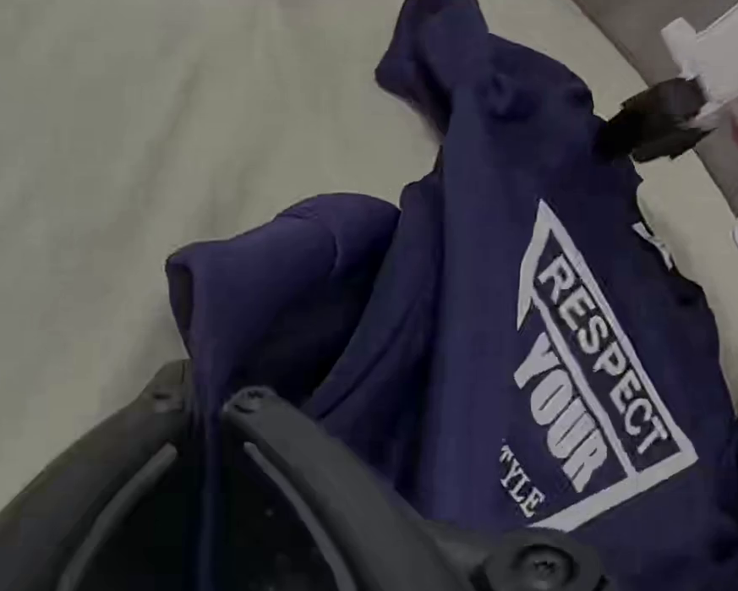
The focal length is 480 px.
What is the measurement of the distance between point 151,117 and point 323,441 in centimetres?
26.0

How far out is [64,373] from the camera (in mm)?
186

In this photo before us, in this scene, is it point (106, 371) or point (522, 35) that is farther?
point (522, 35)

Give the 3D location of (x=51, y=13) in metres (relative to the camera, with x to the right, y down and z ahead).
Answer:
(-0.241, -0.216, 0.269)

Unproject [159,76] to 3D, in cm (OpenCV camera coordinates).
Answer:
(-14.3, -15.2, 28.8)

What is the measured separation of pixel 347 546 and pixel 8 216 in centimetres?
23.6

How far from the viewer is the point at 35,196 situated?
0.690 ft

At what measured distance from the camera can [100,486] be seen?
0.229 ft

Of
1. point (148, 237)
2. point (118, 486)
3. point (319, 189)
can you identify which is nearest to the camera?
point (118, 486)

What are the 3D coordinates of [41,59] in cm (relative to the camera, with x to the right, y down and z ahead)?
(-22.2, -15.9, 24.8)

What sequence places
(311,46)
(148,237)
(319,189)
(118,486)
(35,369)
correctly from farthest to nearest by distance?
(311,46) > (319,189) > (148,237) > (35,369) > (118,486)

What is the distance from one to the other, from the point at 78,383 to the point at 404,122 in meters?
0.308

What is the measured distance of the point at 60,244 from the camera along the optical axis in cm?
20.8

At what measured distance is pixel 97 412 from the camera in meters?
0.188

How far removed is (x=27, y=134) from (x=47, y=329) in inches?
5.05

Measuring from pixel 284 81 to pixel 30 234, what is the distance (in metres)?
0.225

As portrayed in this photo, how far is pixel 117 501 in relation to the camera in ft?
0.228

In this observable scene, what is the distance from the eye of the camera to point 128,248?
0.741 ft

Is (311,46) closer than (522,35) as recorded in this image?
Yes

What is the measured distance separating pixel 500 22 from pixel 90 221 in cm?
62.1

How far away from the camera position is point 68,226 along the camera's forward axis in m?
0.214

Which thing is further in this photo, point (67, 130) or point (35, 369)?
point (67, 130)

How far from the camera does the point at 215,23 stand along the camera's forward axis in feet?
1.124
